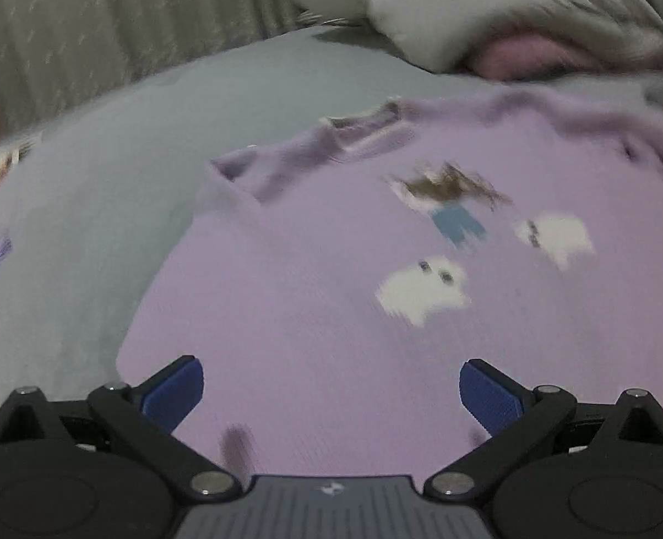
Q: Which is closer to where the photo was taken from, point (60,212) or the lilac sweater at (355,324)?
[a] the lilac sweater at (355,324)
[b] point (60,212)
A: a
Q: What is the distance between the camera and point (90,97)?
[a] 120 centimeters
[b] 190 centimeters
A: b
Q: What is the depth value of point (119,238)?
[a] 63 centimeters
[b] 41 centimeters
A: b
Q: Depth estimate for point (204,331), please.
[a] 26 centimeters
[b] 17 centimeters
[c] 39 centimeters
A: a
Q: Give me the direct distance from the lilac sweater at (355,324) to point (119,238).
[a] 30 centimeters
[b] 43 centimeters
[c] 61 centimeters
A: a
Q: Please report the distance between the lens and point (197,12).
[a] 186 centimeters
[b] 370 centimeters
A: a
